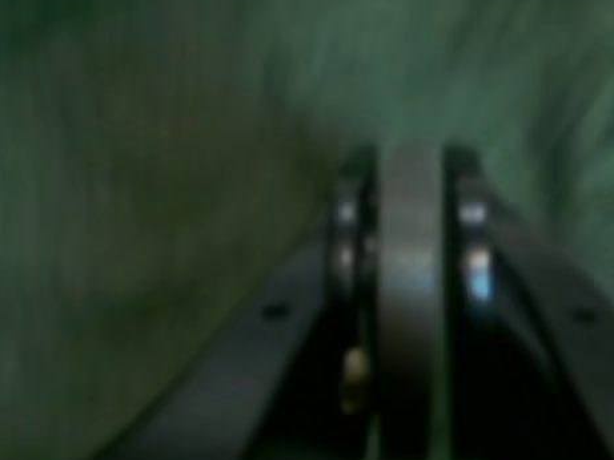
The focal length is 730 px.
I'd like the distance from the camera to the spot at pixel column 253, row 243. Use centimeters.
roughly 16.1 cm
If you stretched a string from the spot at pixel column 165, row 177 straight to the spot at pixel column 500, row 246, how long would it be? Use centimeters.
roughly 8.7 cm
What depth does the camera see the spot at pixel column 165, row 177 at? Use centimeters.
roughly 16.0 cm
